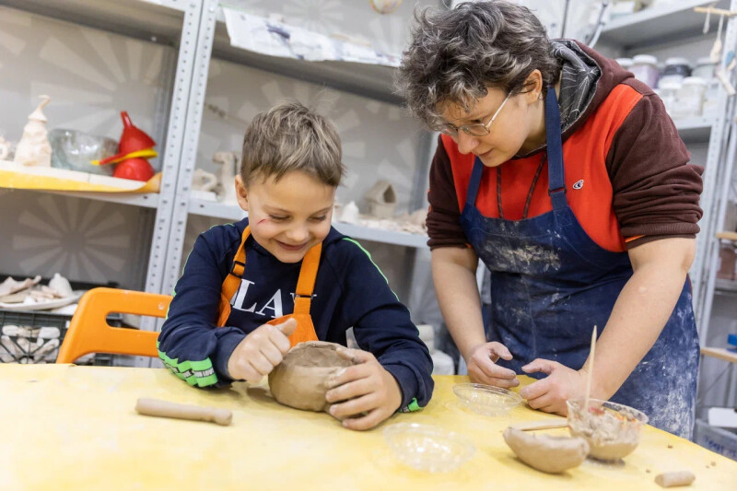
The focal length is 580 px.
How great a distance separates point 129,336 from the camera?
1.16m

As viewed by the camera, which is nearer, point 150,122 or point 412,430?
point 412,430

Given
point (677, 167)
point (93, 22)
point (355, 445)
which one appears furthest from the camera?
point (93, 22)

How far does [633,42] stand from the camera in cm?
311

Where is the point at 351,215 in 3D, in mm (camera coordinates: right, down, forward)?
(-67, -120, 2297)

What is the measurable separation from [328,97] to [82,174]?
121cm

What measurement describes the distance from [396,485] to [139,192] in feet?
4.99

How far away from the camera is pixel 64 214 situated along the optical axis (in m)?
2.26

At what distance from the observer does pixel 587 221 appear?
113cm

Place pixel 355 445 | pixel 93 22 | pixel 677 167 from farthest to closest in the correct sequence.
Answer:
1. pixel 93 22
2. pixel 677 167
3. pixel 355 445

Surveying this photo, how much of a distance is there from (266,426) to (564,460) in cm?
36

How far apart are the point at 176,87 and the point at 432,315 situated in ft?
5.44

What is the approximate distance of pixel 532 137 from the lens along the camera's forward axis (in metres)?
1.19

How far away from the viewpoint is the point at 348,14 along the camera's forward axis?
2.73m

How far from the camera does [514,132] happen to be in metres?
1.07

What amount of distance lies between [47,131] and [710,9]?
238 centimetres

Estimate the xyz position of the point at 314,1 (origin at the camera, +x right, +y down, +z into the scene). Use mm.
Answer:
(-244, -1105, 2637)

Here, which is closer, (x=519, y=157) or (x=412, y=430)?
(x=412, y=430)

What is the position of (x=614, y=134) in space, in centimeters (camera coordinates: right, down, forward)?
(45, -20, 107)

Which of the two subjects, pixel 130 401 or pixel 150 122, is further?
pixel 150 122

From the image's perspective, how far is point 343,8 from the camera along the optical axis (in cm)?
271

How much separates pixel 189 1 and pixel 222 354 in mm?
1448

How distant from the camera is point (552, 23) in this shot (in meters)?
2.96
